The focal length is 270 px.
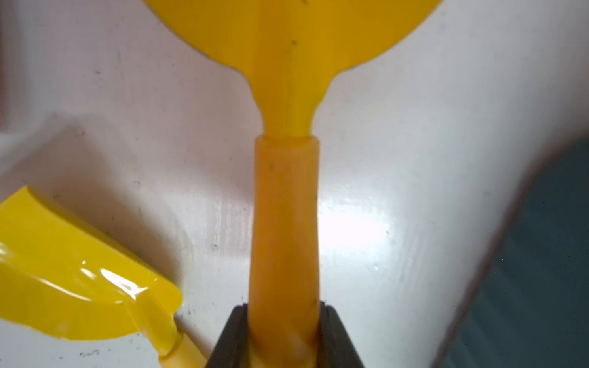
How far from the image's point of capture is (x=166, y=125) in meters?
0.105

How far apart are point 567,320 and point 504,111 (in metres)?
0.077

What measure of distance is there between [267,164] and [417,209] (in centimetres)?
9.1

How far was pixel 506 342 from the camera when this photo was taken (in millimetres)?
130

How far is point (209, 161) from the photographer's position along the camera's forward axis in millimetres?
114

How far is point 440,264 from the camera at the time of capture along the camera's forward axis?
148 millimetres

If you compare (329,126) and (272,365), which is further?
(329,126)

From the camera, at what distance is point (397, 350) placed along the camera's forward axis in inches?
6.93

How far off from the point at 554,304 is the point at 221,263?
141mm

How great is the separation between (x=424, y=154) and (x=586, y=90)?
0.068 meters

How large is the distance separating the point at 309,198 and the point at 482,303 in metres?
0.131

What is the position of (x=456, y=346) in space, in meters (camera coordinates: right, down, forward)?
(0.094, 0.088, 0.165)

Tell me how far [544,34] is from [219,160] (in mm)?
135

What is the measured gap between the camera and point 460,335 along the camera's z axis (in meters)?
0.162

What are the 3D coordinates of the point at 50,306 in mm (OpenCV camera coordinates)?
(-113, 53, 118)

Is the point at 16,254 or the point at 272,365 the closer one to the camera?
the point at 272,365

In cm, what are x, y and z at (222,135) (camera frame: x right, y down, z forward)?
(-3.1, -1.9, 10.9)

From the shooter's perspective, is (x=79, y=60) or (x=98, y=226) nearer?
(x=79, y=60)

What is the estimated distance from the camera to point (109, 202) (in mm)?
117

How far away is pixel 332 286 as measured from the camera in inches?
5.88

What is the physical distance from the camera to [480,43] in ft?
0.337
